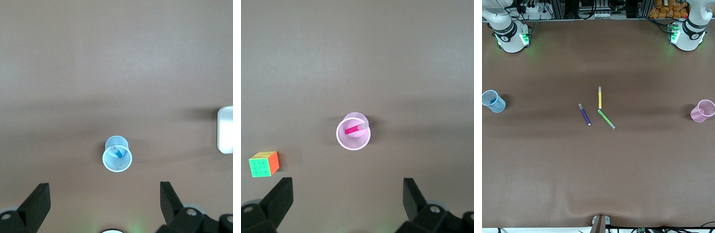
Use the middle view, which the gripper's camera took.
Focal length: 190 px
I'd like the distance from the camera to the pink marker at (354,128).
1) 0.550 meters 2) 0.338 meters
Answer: 1
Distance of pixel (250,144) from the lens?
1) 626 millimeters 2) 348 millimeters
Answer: 1
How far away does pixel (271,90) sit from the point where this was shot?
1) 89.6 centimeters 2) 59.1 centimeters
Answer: 2
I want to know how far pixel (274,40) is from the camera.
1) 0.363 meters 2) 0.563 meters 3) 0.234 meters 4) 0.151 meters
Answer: 2
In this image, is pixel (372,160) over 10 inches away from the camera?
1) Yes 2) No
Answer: 1
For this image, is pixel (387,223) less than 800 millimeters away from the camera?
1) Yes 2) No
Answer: 1
